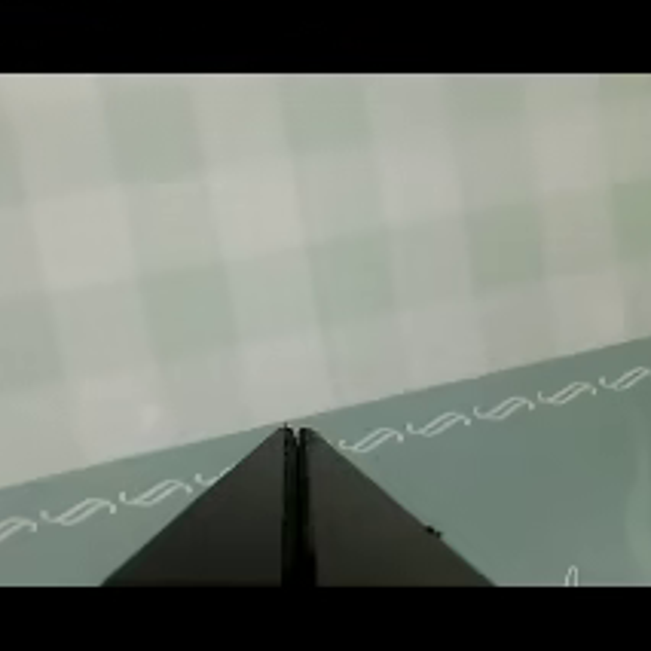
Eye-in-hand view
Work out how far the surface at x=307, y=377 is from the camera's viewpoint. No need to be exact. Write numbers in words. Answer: Three hundred forty-five millimetres.
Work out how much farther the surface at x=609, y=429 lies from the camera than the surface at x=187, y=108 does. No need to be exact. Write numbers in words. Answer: Fifty-seven millimetres.
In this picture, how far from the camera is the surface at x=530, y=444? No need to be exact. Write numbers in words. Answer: Three hundred seventy-one millimetres.
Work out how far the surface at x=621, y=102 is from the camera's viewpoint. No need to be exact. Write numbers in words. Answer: Three hundred sixty-six millimetres.
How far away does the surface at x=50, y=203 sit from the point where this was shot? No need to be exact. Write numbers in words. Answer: Three hundred fourteen millimetres.
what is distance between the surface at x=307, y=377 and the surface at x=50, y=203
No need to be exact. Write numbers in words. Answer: One hundred thirty-eight millimetres.
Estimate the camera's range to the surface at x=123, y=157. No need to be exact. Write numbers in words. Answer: Three hundred nineteen millimetres.
